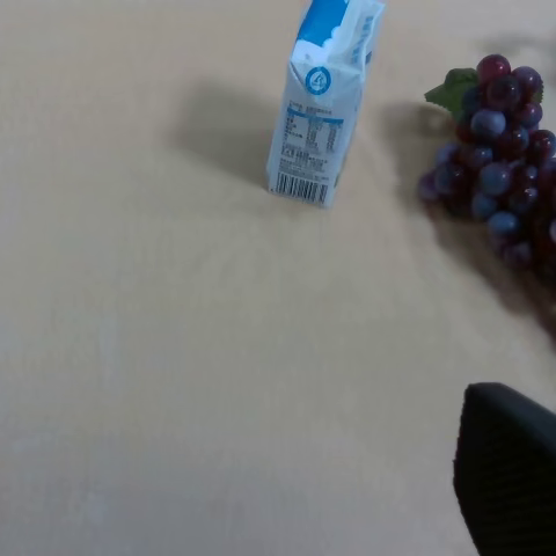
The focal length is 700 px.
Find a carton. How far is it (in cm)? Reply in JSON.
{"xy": [322, 102], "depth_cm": 38.3}
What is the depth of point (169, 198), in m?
0.456
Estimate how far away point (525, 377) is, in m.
0.393
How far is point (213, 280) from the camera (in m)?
0.423
